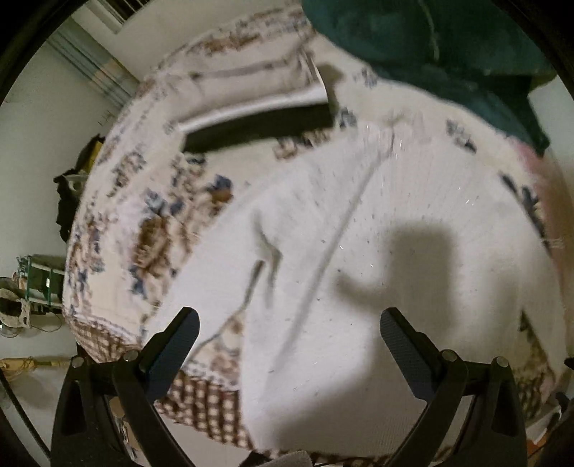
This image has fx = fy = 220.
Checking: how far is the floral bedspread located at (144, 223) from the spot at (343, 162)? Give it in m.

Somewhere around 0.44 m.

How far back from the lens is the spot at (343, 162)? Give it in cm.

About 33 cm from the camera.

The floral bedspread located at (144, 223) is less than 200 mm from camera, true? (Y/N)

N.

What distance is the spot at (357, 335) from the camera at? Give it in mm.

252 mm, roughly.

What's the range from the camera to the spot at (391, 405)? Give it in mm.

About 209 mm from the camera.

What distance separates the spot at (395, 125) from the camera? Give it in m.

0.32 m from the camera.

